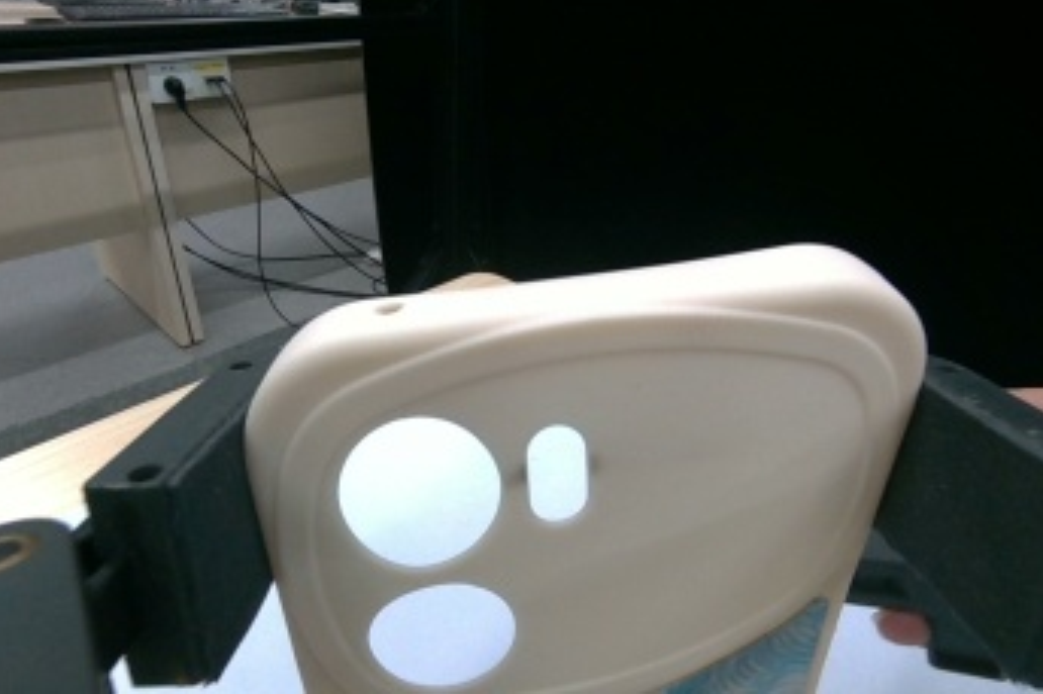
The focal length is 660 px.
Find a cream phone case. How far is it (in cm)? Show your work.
Pixel: (556, 556)
Edge pixels: (254, 485), (890, 465)
Span in pixels = sqrt((890 - 254)^2 + (485 - 465)^2) = 636 px
True span ≈ 8.0 cm
Depth = focal length * true span / span in pixels = 660 * 8.0 / 636 = 8.3 cm
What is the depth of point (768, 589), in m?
0.091
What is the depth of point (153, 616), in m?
0.066
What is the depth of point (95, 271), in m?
2.005
